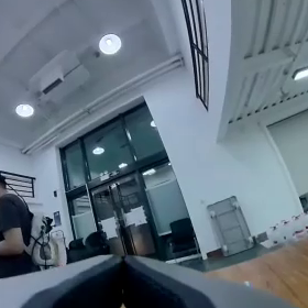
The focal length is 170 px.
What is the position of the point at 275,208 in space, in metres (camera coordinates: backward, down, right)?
(-3.101, 1.073, 2.631)

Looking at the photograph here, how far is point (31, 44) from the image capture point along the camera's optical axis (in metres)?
3.27

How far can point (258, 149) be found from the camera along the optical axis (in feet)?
11.75

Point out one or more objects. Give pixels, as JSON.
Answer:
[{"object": "person", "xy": [4, 220]}]

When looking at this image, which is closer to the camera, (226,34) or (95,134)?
(226,34)

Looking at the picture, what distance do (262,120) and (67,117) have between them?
5647 millimetres

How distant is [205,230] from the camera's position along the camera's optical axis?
3370mm

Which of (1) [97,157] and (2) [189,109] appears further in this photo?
(1) [97,157]

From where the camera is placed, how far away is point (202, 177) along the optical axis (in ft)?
12.27

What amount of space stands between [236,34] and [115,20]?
3.74m

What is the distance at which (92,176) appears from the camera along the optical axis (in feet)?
16.02

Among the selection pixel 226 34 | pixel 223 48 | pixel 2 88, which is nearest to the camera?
pixel 226 34

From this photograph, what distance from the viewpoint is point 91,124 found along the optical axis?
5049 millimetres

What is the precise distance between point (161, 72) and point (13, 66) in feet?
13.95

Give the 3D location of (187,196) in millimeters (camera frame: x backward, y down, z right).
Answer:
(-3726, 957, 785)

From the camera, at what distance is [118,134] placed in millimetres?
5055

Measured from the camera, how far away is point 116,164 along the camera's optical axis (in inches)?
188.32

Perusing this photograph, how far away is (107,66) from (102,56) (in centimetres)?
36.1
